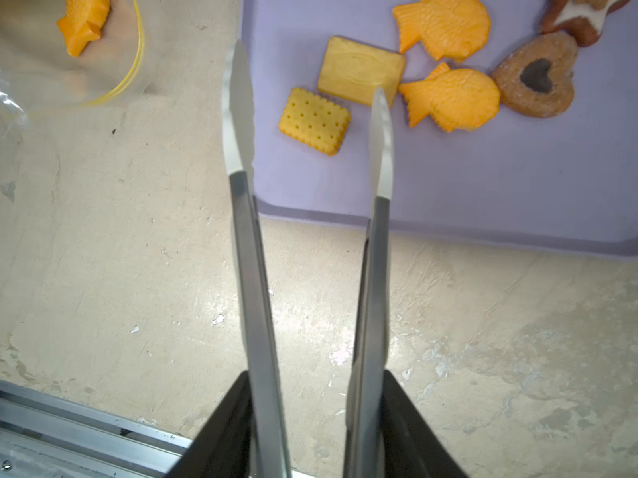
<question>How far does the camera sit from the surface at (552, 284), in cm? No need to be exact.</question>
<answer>20</answer>
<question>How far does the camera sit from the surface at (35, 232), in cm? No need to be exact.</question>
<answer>25</answer>
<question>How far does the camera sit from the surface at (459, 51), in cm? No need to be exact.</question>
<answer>18</answer>
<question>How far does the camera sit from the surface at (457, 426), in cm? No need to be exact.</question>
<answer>22</answer>
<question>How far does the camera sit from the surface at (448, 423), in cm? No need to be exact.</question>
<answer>22</answer>
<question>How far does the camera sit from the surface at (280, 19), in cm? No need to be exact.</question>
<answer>21</answer>
